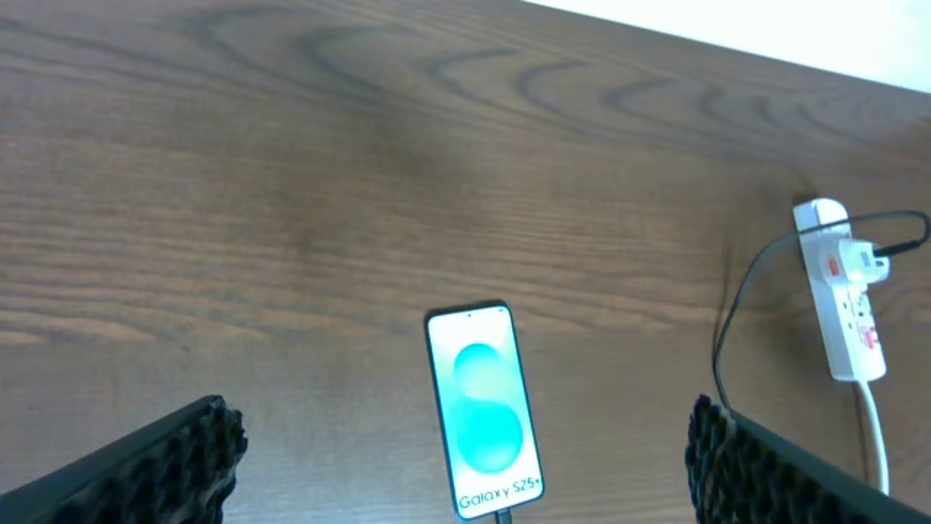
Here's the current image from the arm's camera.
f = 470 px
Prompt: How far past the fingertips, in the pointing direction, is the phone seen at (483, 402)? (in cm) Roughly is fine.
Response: 22 cm

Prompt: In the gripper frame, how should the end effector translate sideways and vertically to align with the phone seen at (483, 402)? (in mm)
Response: Right: 12 mm, then down: 194 mm

